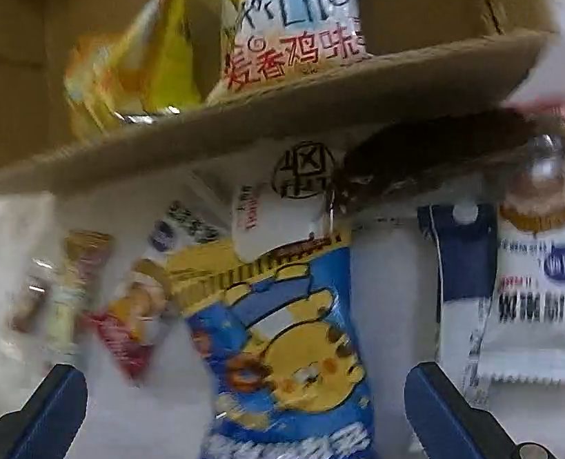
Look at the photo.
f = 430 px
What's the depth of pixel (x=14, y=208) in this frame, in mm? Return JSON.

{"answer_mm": 311}

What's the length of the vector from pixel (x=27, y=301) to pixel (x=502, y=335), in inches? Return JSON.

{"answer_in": 12.5}

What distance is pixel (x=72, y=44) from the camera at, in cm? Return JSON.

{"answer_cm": 24.8}

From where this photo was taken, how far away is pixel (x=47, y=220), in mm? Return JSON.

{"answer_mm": 287}

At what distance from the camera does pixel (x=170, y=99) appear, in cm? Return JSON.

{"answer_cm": 19.0}

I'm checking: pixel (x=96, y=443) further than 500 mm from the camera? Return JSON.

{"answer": false}

